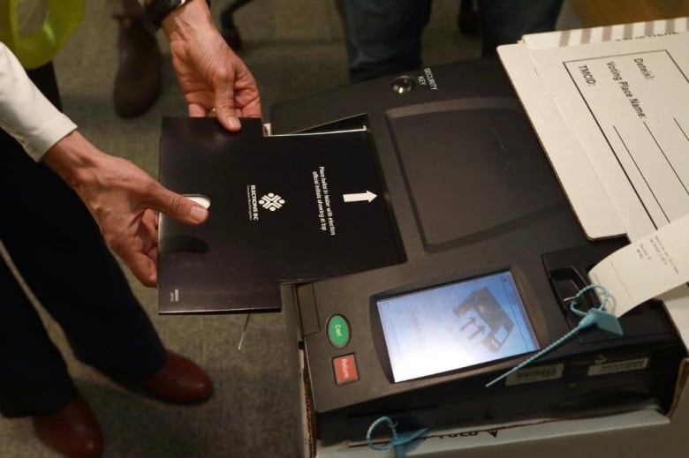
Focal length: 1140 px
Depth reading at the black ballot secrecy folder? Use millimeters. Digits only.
1204
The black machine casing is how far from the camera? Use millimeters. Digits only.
1159
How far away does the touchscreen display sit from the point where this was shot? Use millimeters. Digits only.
1121
